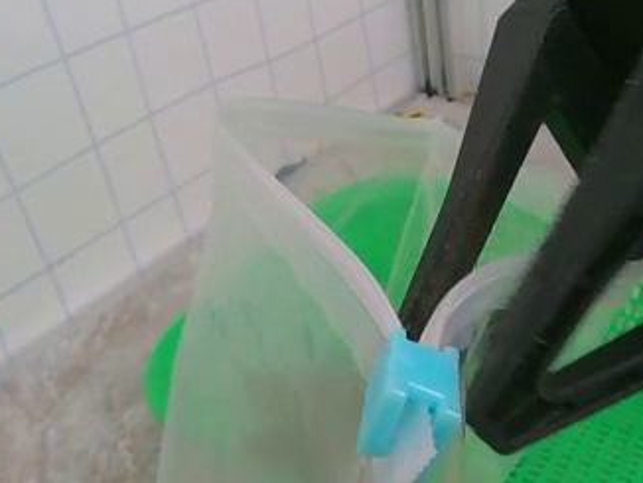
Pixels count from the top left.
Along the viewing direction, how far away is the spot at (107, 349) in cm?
Close to 62.2 centimetres.

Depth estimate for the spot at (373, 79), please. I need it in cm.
I'd say 91.4 centimetres.

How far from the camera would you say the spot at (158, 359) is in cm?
Roughly 44.8 centimetres from the viewpoint.

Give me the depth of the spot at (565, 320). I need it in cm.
Approximately 12.5 centimetres.

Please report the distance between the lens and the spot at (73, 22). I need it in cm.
I'd say 62.8 centimetres.

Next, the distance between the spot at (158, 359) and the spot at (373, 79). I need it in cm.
It's about 55.4 centimetres.

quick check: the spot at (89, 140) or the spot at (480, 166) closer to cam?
The spot at (480, 166) is closer.

